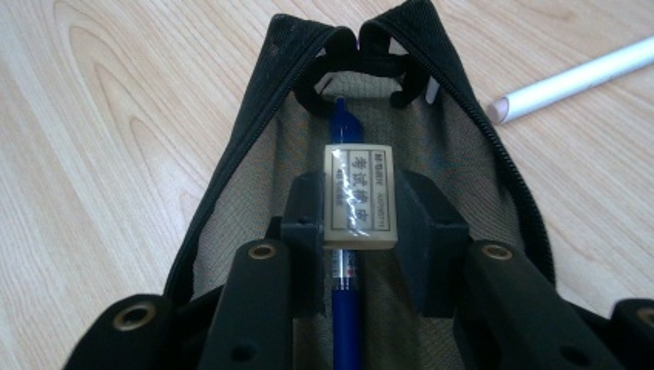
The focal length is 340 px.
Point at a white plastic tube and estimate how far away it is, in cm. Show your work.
Position in the image: (574, 79)
Edge pixels: (568, 70), (577, 93)
Size in pixels = sqrt((577 - 568)^2 + (93 - 70)^2) = 25 px
True size ≈ 1.2 cm
Depth = focal length * true size / size in pixels = 340 * 1.2 / 25 = 16.3 cm
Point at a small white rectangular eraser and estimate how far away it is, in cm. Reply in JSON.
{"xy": [360, 195], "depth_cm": 9.5}
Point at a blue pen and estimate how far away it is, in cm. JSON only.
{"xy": [344, 309], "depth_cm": 13.8}
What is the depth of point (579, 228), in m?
0.15
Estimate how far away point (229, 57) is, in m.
0.20
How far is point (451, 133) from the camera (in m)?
0.17
